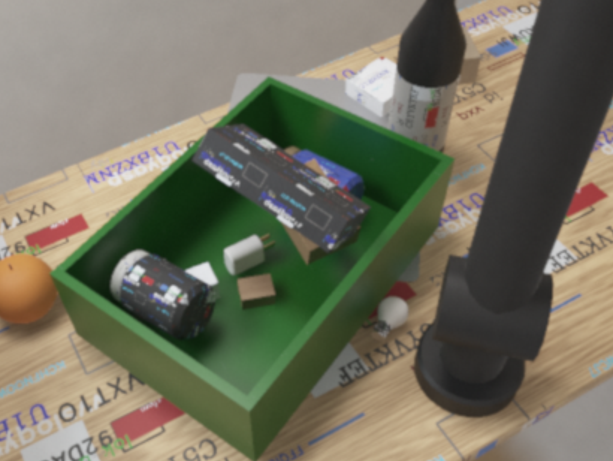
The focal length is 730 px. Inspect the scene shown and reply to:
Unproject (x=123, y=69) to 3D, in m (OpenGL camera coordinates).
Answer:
(-0.330, 0.290, -1.296)

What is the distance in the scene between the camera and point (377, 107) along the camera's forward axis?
1.05 meters

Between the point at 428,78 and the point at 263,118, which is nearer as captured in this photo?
the point at 428,78

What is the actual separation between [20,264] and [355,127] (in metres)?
0.42

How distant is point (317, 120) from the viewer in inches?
35.90

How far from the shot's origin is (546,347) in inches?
32.37

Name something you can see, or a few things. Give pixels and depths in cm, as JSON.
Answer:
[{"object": "charger", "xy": [245, 253], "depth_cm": 85.0}, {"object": "bulb", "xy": [389, 316], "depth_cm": 81.1}, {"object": "box", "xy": [281, 184], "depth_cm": 72.9}]

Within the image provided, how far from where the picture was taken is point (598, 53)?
0.49 meters

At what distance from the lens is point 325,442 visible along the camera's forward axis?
2.446ft

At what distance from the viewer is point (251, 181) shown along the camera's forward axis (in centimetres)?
73.8

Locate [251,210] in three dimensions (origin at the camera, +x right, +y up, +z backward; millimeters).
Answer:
(-71, 26, -939)

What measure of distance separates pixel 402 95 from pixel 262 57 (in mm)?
634

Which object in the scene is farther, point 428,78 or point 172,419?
point 428,78

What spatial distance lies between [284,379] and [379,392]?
146mm

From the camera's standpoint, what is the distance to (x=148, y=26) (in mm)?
1265

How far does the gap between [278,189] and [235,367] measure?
208 millimetres

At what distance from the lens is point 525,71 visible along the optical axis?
0.53 meters
